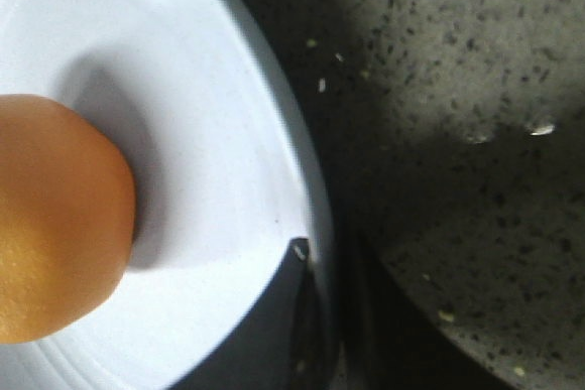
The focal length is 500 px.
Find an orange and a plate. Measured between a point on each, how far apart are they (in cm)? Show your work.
Orange: pixel (66, 179), depth ≈ 13.9 cm
Plate: pixel (124, 28), depth ≈ 15.1 cm
Difference in the image plane ≈ 4.6 cm
Depth difference = 15.1 − 13.9 = 1.2 cm
Straight-line distance = √(difference in the image plane² + depth difference²) = √(4.6² + 1.2²) = 4.8 cm
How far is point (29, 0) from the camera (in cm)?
17.2
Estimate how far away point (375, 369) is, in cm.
6.5
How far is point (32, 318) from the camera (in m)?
0.14
